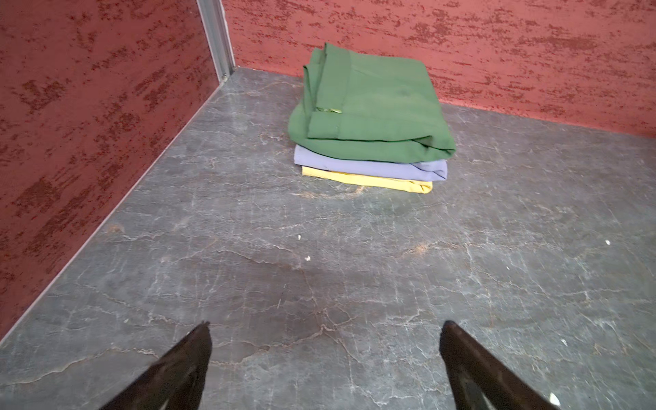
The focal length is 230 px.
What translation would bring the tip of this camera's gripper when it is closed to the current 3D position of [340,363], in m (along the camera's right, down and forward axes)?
(0.015, 0.092, 0.127)

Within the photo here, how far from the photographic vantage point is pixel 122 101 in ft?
1.099

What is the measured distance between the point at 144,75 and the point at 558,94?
2.527 feet

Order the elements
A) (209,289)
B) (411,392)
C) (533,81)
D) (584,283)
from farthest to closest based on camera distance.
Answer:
(533,81)
(584,283)
(209,289)
(411,392)

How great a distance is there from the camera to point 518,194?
0.362 meters

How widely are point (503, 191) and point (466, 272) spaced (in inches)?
6.56

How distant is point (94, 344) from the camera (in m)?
0.215

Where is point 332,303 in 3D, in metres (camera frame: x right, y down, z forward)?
(0.008, 0.101, 0.252)

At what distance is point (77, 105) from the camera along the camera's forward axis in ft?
0.920

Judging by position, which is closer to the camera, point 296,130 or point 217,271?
point 217,271

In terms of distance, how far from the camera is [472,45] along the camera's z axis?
0.439 metres

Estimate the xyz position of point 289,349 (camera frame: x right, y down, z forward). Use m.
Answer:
(-0.035, 0.132, 0.225)

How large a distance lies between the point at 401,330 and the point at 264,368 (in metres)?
0.139

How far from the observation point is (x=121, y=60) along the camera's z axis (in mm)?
322

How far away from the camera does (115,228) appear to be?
28.1cm

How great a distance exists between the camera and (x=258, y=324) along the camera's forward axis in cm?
23.5

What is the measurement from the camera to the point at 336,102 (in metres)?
0.290

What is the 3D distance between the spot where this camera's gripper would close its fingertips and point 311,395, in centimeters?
15.7

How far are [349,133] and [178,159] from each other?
10.37 inches

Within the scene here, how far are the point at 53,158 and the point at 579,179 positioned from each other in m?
0.755

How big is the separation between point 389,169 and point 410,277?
131 millimetres

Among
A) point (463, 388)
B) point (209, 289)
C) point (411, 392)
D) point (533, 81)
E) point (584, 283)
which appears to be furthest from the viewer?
point (533, 81)

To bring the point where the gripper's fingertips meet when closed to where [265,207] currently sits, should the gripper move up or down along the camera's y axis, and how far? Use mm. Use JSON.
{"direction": "up", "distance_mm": 46}

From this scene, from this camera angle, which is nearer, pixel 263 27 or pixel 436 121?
pixel 436 121

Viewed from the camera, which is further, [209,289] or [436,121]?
[436,121]

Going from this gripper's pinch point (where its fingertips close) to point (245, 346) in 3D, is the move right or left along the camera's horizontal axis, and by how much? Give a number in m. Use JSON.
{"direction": "left", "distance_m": 0.076}

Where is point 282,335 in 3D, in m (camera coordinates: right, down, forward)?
(-0.043, 0.123, 0.231)
